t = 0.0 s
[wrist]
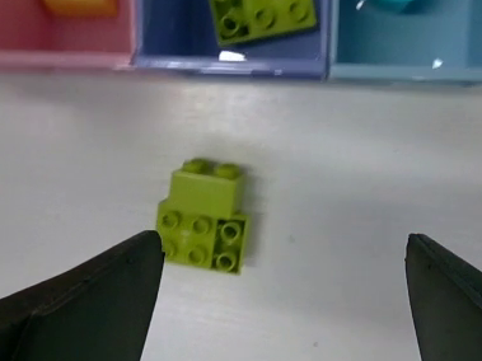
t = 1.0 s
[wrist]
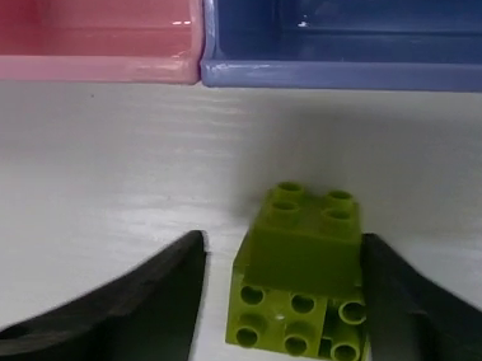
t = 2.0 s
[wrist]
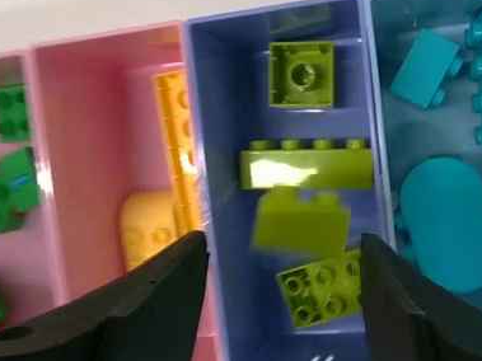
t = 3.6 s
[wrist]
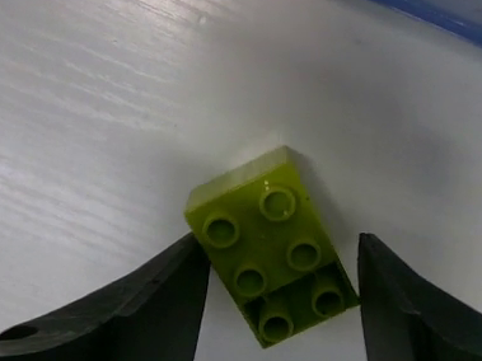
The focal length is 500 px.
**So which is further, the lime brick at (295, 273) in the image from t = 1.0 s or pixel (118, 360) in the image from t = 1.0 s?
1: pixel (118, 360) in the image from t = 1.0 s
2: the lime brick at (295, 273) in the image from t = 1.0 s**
2

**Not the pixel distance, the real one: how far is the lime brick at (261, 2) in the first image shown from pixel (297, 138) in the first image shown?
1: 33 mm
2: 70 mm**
2

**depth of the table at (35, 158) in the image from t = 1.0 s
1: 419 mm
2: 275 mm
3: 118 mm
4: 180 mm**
4

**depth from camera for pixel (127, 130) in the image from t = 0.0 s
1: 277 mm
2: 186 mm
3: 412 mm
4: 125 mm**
1

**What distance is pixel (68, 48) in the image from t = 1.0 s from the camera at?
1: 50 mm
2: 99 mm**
2

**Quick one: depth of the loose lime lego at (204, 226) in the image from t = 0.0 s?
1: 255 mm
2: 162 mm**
1

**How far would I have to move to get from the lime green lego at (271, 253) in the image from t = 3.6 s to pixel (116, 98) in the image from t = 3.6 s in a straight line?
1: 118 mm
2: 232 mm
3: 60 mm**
3

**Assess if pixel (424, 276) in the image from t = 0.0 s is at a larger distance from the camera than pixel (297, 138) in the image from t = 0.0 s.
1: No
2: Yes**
1

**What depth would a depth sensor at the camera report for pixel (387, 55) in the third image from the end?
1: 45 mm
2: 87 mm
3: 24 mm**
2

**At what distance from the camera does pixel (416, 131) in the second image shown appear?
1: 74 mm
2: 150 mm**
2

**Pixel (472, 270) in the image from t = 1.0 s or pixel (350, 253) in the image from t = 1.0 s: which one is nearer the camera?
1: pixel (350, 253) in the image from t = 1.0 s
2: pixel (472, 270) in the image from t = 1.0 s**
1

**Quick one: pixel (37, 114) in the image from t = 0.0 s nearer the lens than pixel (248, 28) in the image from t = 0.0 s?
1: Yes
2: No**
2

